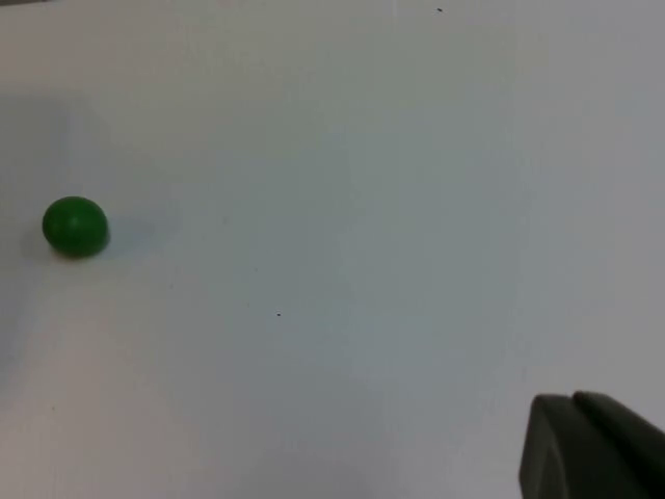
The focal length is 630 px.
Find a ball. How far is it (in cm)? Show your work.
Pixel: (76, 225)
Opposite edges: (75, 197), (75, 258)
Size in the image = 258 - 197 = 61 px
Real size ≈ 4.5 cm
Distance from the camera = focal length × real size / size in the image = 630 × 4.5 / 61 = 46.5 cm
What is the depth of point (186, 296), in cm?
45.5
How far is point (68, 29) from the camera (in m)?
0.655
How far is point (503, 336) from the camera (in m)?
0.421
